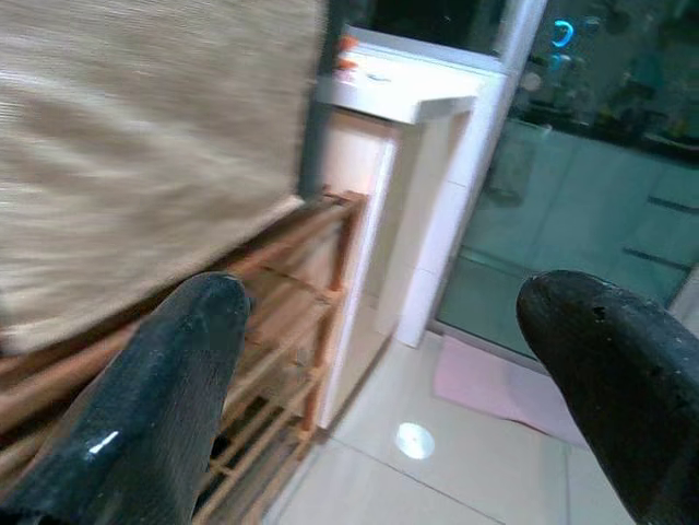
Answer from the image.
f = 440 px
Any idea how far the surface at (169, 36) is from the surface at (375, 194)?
48.2 centimetres
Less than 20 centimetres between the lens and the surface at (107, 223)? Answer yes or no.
no
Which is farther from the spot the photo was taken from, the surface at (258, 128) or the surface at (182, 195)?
the surface at (258, 128)
